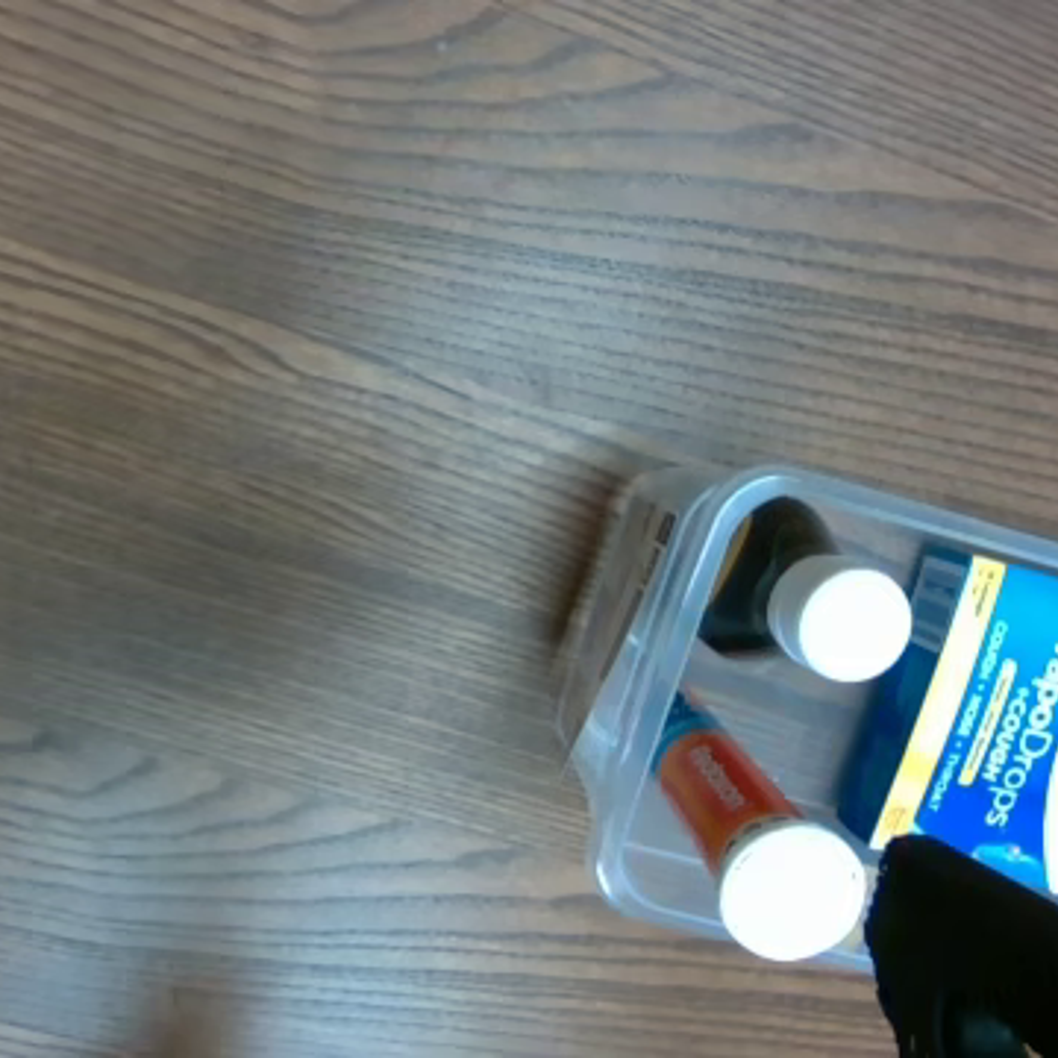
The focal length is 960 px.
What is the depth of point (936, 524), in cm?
32.2
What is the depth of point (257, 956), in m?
0.37
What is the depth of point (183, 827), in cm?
35.3
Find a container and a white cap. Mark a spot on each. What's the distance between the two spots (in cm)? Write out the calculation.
Container: at (792, 715), depth ≈ 36.8 cm
White cap: at (836, 603), depth ≈ 23.7 cm
Gap in the image plane ≈ 6.7 cm
Depth gap = 36.8 - 23.7 = 13.1 cm
Distance = √(gap in the image plane² + depth gap²) = √(6.7² + 13.1²) = 14.7 cm
